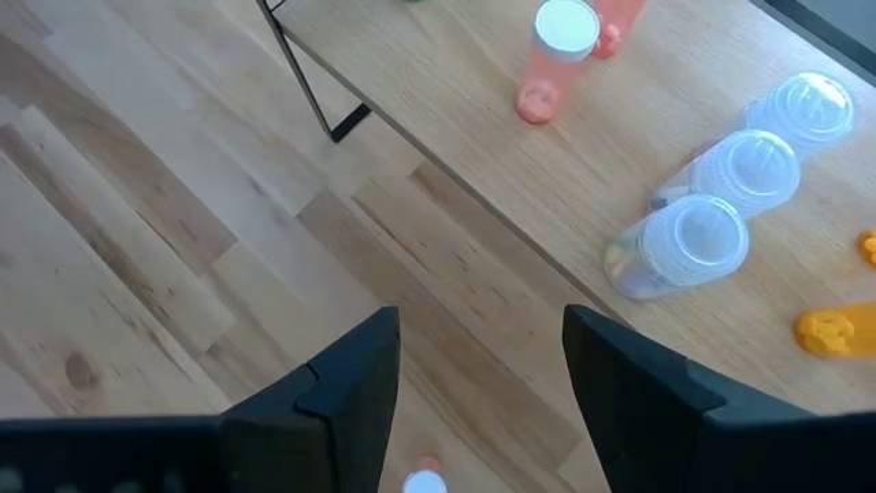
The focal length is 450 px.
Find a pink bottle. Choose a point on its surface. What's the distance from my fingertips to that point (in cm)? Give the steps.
Where the fingertips would meet: at (489, 323), depth ≈ 10.9 cm
Pink bottle: at (567, 21), depth ≈ 17.6 cm
Ahead = object depth − fingertip depth = 17.6 − 10.9 = 6.7 cm
Right of the fingertips ≈ 3.8 cm
Down from the fingertips ≈ -10.9 cm
Straight-line distance = √(ahead² + right² + down²) = √(6.7² + 3.8² + (-10.9)²) = 13.3 cm
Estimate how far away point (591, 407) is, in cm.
9.0
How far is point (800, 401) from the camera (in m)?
0.202
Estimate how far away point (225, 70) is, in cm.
40.3
